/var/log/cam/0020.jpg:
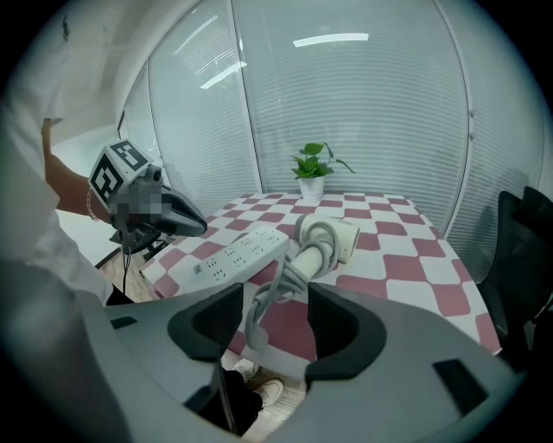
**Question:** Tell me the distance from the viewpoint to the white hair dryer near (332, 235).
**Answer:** About 202 millimeters.

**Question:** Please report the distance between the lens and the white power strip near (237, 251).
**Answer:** 253 millimeters or so.

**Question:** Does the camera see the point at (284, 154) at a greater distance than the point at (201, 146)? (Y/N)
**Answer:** N

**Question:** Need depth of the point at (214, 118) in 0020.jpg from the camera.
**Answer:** 611 millimeters from the camera.

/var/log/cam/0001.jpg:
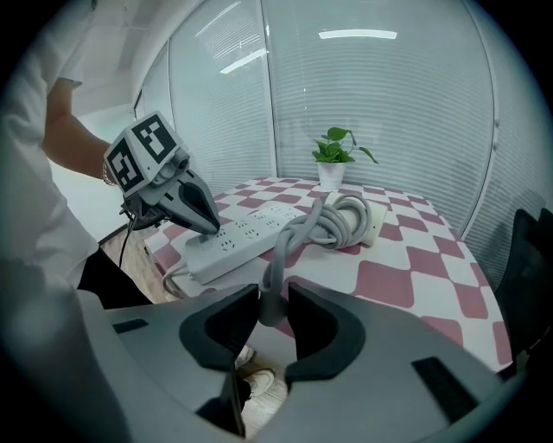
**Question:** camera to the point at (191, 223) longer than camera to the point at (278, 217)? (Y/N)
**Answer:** N

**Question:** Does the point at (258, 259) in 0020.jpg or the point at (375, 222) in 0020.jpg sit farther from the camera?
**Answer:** The point at (375, 222) in 0020.jpg is further away.

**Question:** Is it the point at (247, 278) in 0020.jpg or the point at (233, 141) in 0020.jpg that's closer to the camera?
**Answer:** The closer one is the point at (247, 278) in 0020.jpg.

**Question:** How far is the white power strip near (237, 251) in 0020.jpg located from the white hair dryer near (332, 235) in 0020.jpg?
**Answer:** Close to 182 millimeters.

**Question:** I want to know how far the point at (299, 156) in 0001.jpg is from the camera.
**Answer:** Close to 609 millimeters.

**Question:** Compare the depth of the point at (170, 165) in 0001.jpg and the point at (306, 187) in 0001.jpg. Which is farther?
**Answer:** The point at (306, 187) in 0001.jpg, it's more distant.

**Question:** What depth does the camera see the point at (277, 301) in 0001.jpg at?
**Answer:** Somewhere near 92 millimeters.

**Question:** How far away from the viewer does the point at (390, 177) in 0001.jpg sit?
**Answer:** 441 millimeters from the camera.

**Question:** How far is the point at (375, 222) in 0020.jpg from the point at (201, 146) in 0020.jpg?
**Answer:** Close to 1020 millimeters.

